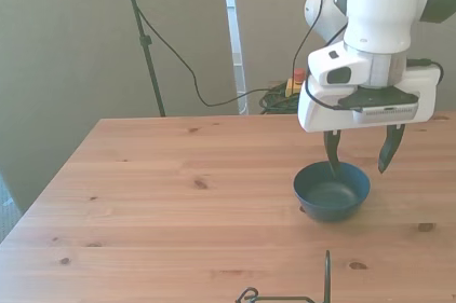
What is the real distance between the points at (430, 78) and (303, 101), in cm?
18.1
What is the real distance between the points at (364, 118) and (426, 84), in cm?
9.7
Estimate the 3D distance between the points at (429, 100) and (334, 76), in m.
0.161
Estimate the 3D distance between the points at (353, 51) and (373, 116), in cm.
11.2
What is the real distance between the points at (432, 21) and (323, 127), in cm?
21.5
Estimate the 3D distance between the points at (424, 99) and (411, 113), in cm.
2.7
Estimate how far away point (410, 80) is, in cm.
58.6
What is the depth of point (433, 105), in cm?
61.7
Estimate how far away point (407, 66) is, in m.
0.587
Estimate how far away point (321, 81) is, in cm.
54.5
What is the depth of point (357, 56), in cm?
54.0
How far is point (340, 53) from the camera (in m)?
0.564
